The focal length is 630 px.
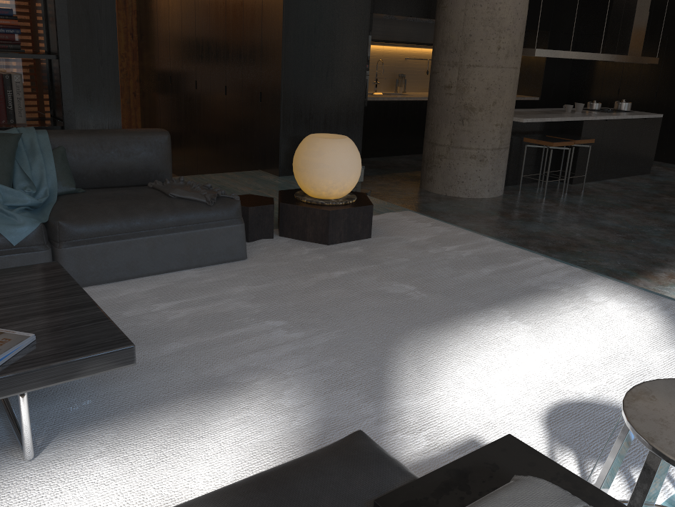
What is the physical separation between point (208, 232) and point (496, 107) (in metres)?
4.97

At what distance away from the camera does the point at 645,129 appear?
9.68 m

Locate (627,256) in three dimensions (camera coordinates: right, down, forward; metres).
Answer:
(2.66, 0.03, 5.76)

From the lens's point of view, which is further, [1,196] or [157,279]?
[157,279]

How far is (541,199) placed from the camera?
790 cm

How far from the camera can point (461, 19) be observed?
7196 millimetres

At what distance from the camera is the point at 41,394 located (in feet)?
7.31

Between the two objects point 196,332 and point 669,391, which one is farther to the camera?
point 196,332

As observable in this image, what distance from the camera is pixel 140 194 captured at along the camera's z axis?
3463 millimetres

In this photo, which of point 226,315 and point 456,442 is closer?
point 456,442

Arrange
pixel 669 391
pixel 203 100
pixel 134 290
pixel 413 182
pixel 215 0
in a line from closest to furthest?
pixel 669 391 → pixel 134 290 → pixel 215 0 → pixel 203 100 → pixel 413 182

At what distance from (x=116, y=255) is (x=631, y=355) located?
2.50 m

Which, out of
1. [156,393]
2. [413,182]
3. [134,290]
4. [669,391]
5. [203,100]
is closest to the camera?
[669,391]

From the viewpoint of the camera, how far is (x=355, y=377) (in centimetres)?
246

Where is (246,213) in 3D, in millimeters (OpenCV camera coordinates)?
(-573, -251, 3978)

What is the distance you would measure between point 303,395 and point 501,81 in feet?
19.7

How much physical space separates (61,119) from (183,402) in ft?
12.2

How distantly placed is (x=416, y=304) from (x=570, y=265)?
4.26 feet

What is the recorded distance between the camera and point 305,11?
576 cm

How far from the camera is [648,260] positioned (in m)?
5.67

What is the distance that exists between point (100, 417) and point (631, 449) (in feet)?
5.80

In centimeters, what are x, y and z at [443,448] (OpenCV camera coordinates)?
(35, 63, 206)

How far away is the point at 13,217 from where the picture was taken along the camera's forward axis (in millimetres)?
2985
